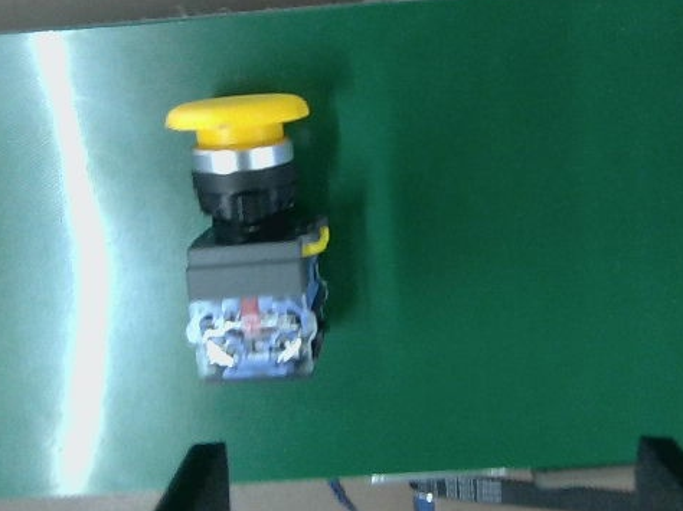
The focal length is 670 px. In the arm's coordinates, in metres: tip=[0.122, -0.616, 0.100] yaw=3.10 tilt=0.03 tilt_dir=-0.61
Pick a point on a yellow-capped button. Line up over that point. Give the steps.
Yellow-capped button: at (237, 121)
Going straight down, the gripper lands at: (420, 376)
Gap right in the image: about -0.050 m
Gap up in the image: about 0.081 m
Image right, in the arm's axes = (cos(yaw), sin(yaw)) = (cos(3.10), sin(3.10)) = (-0.999, 0.042)
Image up, in the arm's axes = (-sin(yaw), cos(yaw)) = (-0.042, -0.999)
Move = gap right * image right + gap up * image up = -0.050 * (-0.999, 0.042) + 0.081 * (-0.042, -0.999) = (0.047, -0.083) m
New position = tip + move = (0.122, -0.616) + (0.047, -0.083) = (0.169, -0.699) m
Length of the move = sqrt(0.047^2 + (-0.083)^2) = 0.095 m
Lined up already (within 0.02 m)? 0.095 >= 0.02, so no
